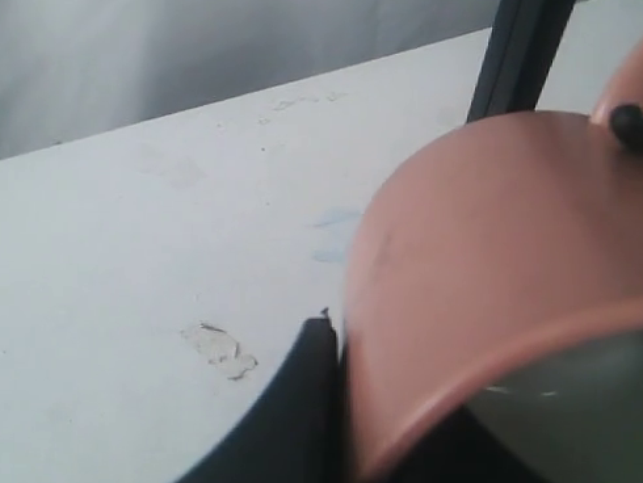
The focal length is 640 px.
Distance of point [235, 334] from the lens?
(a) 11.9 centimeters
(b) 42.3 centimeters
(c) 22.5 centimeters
(b)
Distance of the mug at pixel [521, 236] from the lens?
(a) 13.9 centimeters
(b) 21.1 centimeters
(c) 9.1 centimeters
(c)
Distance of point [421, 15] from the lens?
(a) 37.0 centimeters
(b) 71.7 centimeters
(b)
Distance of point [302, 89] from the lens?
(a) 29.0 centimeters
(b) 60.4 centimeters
(b)
